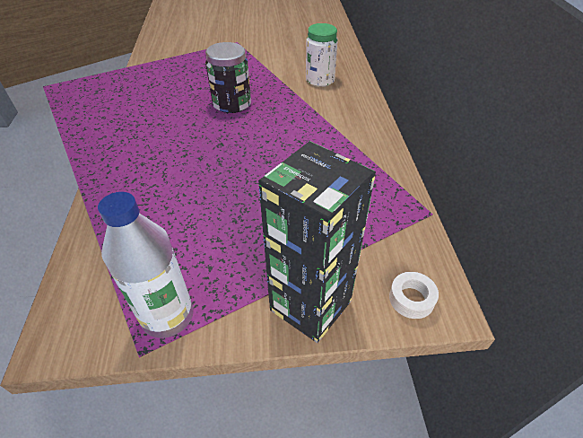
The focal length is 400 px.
From where the camera stands, is the box at (313, 235) or the jar at (321, 55) closer?
the box
Could you tell me how far apart the bottle at (144, 267) and the jar at (321, 55) really are? Give it in cm. A rough figure will do.
59 centimeters
Report the depth value at the point at (292, 281). Give it in cm. A rough figure will do.
40 centimeters
